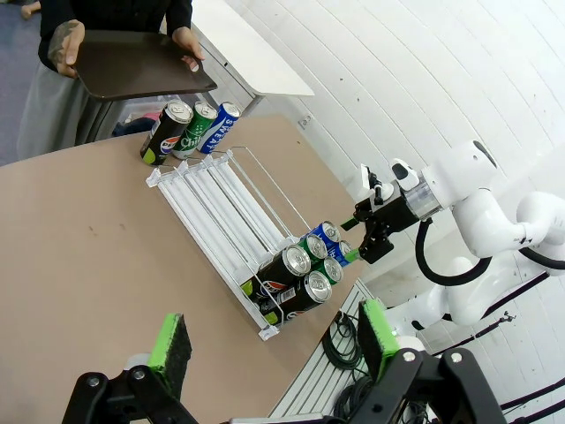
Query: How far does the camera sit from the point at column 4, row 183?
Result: 0.373 m
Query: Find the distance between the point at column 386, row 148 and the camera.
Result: 1.935 m
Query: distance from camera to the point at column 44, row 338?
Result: 0.321 m
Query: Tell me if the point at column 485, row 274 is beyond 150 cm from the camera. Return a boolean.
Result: False
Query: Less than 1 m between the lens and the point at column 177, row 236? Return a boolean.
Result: True
